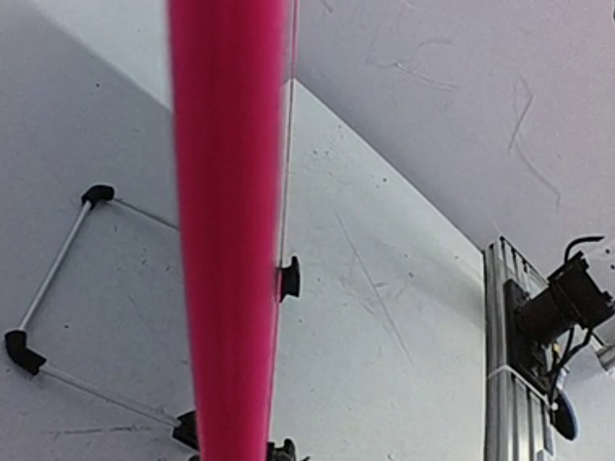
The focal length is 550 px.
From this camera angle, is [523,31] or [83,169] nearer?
[83,169]

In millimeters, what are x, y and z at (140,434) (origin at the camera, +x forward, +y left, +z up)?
(283, 90, -114)

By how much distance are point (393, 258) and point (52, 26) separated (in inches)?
17.16

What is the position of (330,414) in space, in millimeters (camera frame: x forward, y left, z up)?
(381, -18, -131)

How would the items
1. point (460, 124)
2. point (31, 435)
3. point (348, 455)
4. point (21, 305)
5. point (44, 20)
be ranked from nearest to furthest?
point (31, 435) < point (21, 305) < point (348, 455) < point (44, 20) < point (460, 124)

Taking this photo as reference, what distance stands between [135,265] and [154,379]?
8.5 centimetres

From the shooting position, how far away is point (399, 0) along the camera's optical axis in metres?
0.723

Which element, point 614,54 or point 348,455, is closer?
point 348,455

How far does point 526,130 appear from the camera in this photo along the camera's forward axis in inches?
29.61

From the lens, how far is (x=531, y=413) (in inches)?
21.97

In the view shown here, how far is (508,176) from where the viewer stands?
0.790 metres

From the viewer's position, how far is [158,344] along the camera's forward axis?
1.088ft

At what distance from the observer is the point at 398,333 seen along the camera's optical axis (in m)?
0.512

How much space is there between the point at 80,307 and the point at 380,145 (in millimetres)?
592

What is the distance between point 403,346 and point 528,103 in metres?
0.431

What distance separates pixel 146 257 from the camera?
14.74 inches

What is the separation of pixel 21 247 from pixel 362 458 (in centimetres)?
27.1

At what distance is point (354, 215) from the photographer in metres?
0.612

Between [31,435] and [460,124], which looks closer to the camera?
[31,435]

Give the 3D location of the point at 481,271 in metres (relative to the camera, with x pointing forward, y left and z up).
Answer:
(0.755, -0.245, -0.060)

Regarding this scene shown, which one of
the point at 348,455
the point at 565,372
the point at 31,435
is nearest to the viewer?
the point at 31,435

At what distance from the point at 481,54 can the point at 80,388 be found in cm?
66.8

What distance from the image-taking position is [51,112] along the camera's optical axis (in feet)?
1.318
